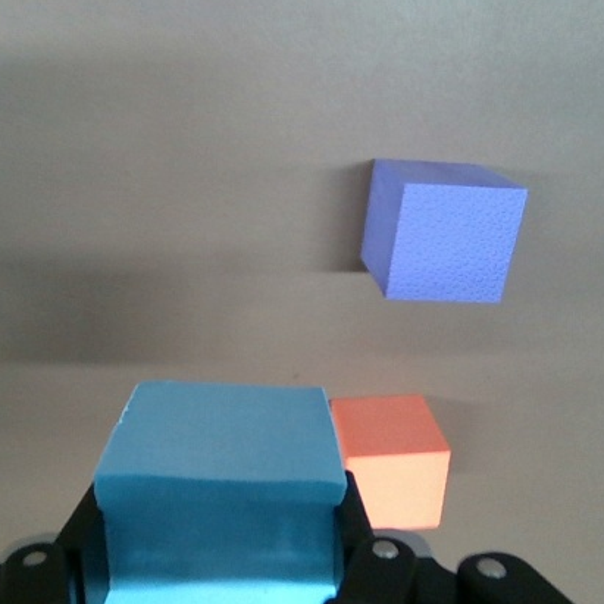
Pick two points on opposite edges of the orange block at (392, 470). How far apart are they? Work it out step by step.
Actual size ≈ 8.1 cm
Opposite edges: (389, 397), (396, 528)
Apparent size = √((396 - 389)² + (528 - 397)²) = 131 px
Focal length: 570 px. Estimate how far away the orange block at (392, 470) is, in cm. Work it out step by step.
Distance = focal length × actual size / apparent size = 570 × 8.1 / 131 = 35.2 cm
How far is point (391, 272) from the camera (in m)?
0.279
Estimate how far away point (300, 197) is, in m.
0.324
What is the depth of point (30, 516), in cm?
41.1
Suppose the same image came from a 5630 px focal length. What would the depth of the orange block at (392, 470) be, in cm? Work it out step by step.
Distance = focal length × actual size / apparent size = 5630 × 8.1 / 131 = 348.1 cm
